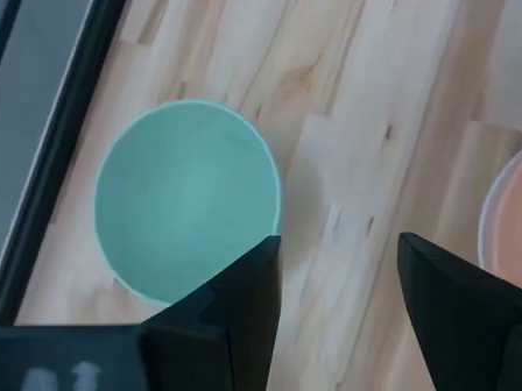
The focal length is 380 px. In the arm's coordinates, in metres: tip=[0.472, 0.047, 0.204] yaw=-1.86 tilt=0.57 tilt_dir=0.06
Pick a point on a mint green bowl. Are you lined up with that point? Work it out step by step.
Mint green bowl: pixel (189, 189)
Going straight down, the gripper lands at: (371, 253)
Error right in the picture ≈ -0.159 m
Error up in the picture ≈ 0.058 m
Picture right, in the arm's axes = (cos(yaw), sin(yaw)) = (cos(-1.86), sin(-1.86)) = (-0.285, -0.958)
Picture up, in the arm's axes = (-sin(yaw), cos(yaw)) = (0.958, -0.285)
Move = error right × picture right + error up × picture up = -0.159 × (-0.285, -0.958) + 0.058 × (0.958, -0.285) = (0.101, 0.136) m
Target = tip + move = (0.472, 0.047) + (0.101, 0.136) = (0.573, 0.183) m
Distance to move = √(0.101² + 0.136²) = 0.169 m
Lined up (within 0.02 m)? 0.169 ≥ 0.02, so no
